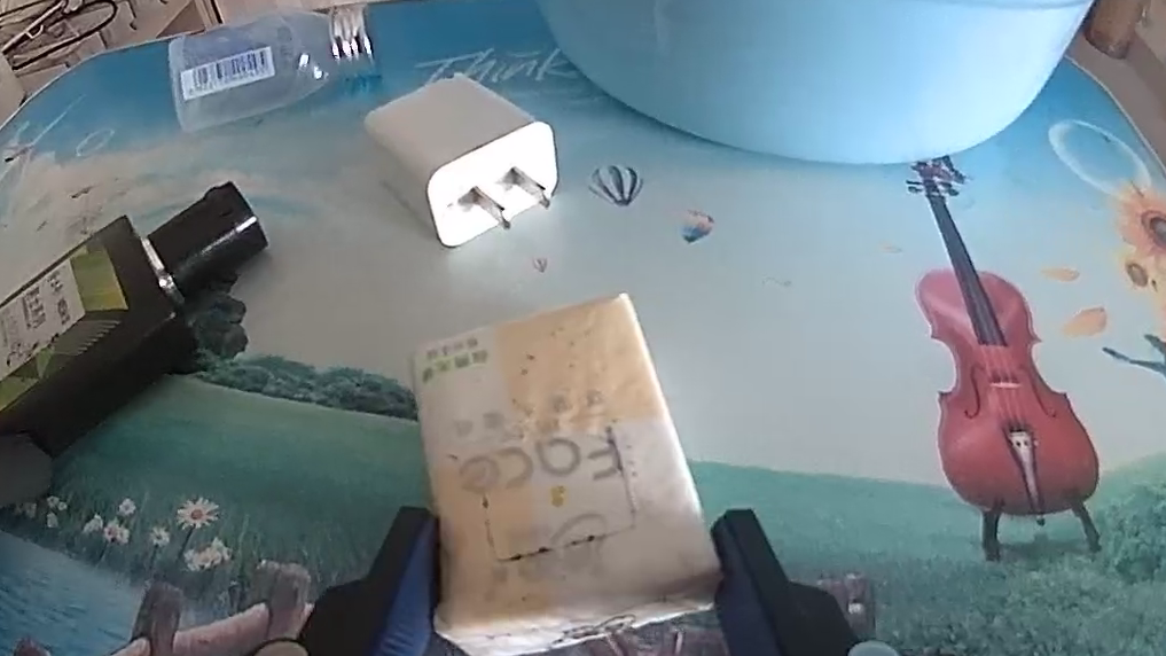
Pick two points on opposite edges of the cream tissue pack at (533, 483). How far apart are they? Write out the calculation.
Physical span ~ 4.3 cm
Endpoints: (436, 508), (680, 447)
Apparent span = sqrt((680 - 436)**2 + (508 - 447)**2) = 252 px
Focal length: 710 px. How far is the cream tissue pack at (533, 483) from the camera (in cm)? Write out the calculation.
Distance = focal length * physical span / apparent span = 710 * 4.3 / 252 = 12.1 cm
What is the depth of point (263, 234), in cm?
18.4
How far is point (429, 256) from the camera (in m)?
0.188
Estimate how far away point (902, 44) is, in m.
0.145
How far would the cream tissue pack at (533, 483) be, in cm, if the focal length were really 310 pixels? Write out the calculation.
Distance = focal length * physical span / apparent span = 310 * 4.3 / 252 = 5.3 cm
